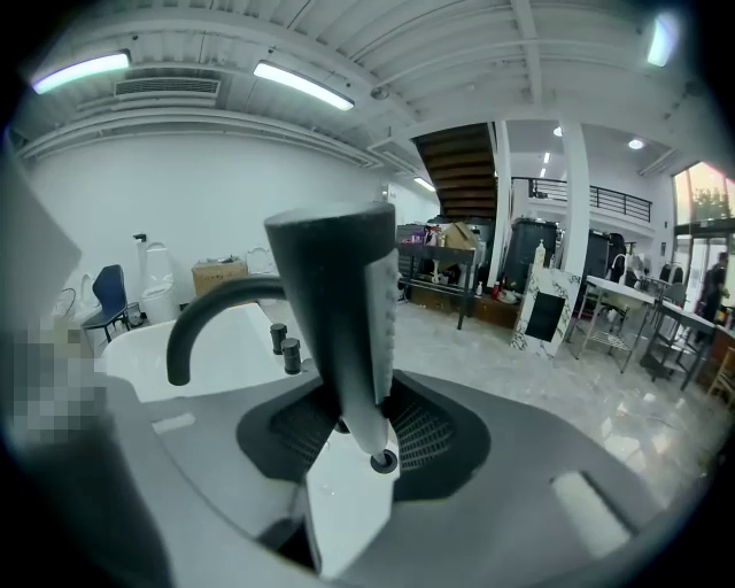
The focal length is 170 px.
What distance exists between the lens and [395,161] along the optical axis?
10.706 ft

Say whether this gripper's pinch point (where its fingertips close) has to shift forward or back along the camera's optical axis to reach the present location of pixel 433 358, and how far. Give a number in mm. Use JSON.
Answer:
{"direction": "forward", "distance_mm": 1229}

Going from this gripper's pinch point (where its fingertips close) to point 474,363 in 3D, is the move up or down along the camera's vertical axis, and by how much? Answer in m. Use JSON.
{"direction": "down", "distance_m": 0.567}

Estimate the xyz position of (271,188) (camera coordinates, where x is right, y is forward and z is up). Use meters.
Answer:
(-1.534, 2.398, 1.627)

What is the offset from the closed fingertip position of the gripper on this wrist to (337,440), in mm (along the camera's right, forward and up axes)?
(-46, 148, -222)

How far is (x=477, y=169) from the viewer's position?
2.499 meters

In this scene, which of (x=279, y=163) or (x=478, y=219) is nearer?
(x=279, y=163)

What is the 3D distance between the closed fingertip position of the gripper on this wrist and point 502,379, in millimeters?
1542

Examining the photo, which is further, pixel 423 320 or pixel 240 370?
pixel 423 320

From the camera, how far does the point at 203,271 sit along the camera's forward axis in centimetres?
143.7

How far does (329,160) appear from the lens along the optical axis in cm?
294.5

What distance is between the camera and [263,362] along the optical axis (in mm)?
445

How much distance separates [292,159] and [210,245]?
1949 mm

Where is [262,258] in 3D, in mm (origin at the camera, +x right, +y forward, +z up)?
(-1562, 2381, 452)

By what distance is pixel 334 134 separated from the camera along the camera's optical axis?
8.646 ft

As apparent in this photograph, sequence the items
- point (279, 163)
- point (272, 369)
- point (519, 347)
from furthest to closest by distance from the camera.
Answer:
point (279, 163), point (519, 347), point (272, 369)

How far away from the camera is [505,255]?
2111mm

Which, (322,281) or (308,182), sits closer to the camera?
(322,281)

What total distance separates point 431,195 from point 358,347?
682.1 centimetres

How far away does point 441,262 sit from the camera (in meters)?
2.198

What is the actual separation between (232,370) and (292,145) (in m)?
3.488

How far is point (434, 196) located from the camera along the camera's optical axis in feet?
18.036

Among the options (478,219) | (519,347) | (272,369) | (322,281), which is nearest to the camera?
(322,281)

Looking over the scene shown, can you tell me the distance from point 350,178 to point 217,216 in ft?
8.851

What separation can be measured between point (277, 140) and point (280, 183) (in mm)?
769

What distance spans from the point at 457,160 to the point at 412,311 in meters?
2.845

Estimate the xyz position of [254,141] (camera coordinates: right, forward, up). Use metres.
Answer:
(-1.754, 1.957, 2.315)
